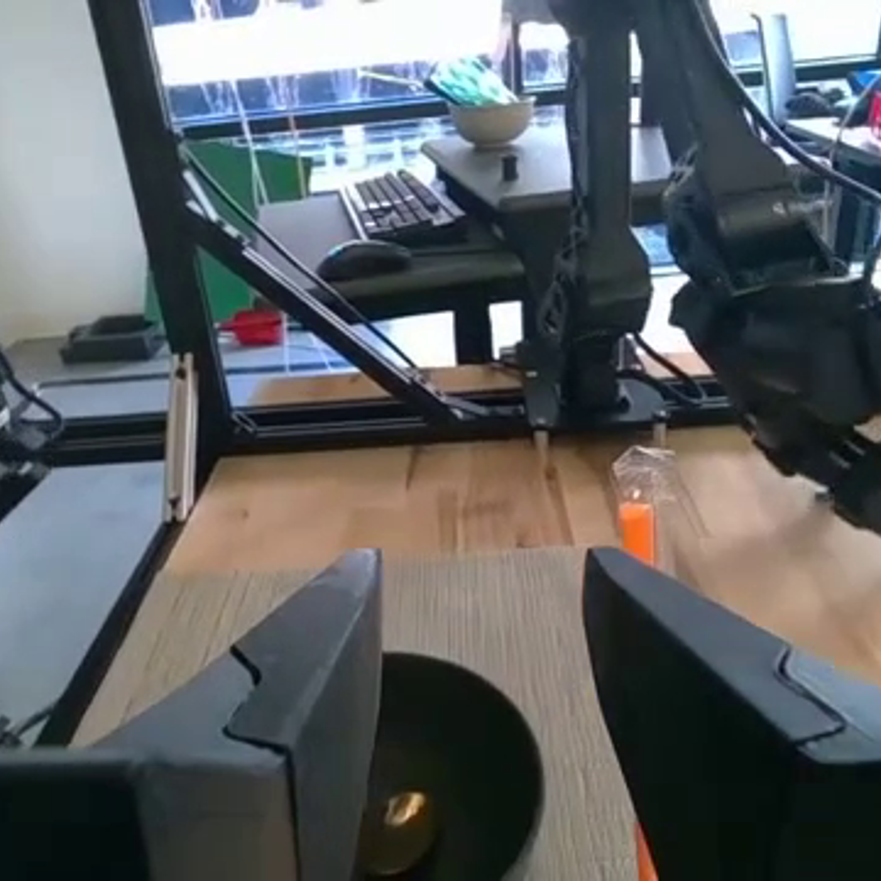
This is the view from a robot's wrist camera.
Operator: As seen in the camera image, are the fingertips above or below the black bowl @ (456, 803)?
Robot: above
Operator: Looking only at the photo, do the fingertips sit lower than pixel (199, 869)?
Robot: no
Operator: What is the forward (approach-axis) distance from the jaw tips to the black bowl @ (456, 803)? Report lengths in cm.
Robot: 19.6
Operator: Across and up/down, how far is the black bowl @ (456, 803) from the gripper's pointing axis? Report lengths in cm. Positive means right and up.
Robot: 0.6, -23.7
